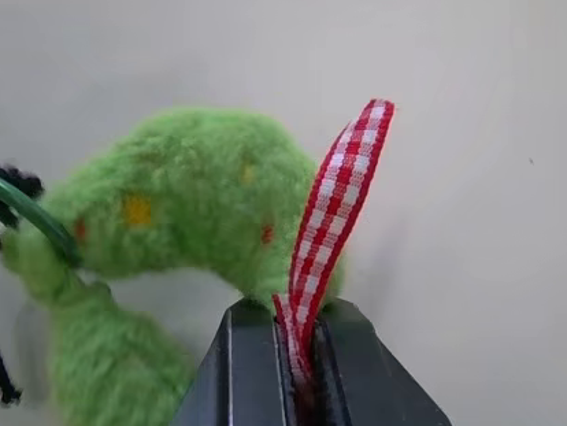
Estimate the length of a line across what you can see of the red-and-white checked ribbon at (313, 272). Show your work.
Real size: about 3.6 cm
Endpoints: (289, 358), (359, 116)
Size in pixels = sqrt((359 - 289)^2 + (358 - 116)^2) = 252 px
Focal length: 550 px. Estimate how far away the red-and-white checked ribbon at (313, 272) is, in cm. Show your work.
Depth = focal length * real size / size in pixels = 550 * 3.6 / 252 = 7.9 cm
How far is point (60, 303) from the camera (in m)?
0.09
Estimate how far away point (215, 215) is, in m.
0.09
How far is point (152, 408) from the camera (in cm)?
8.6
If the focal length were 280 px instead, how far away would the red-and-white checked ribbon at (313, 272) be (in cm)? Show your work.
Depth = focal length * real size / size in pixels = 280 * 3.6 / 252 = 4.0 cm
